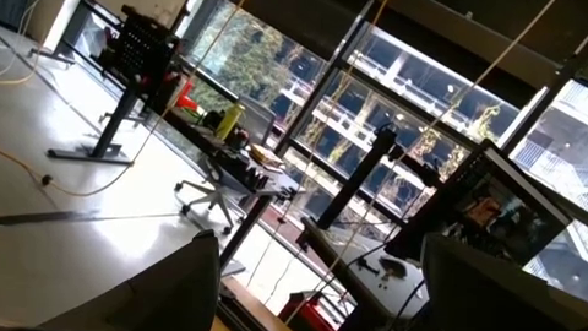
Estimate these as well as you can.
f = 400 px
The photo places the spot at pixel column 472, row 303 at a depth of 3 in.
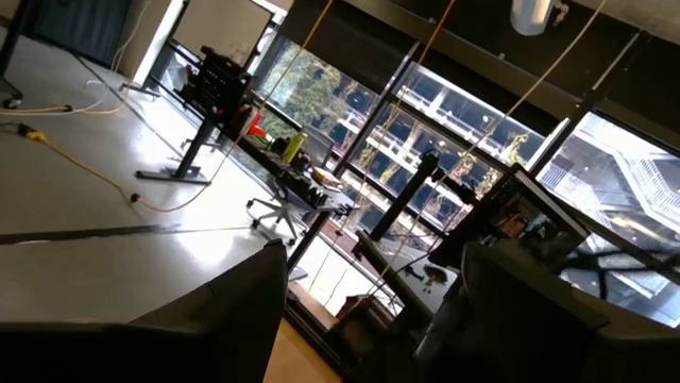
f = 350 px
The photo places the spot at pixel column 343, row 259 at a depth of 140 in.
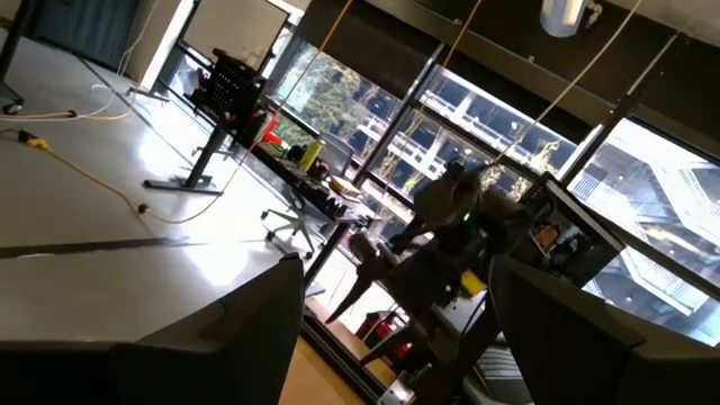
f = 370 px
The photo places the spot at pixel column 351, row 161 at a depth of 138 in.
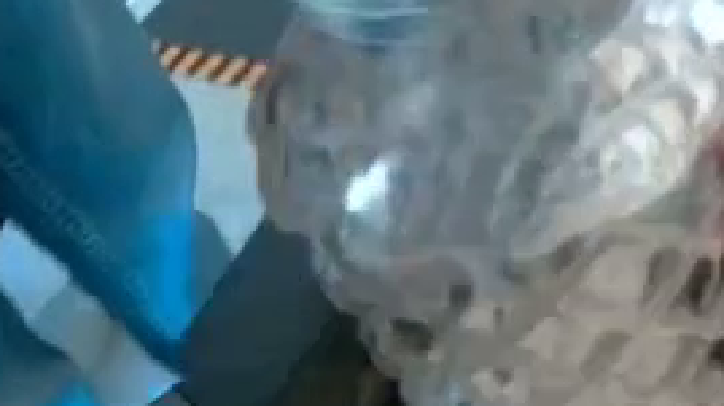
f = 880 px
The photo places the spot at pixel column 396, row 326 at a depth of 3 in.
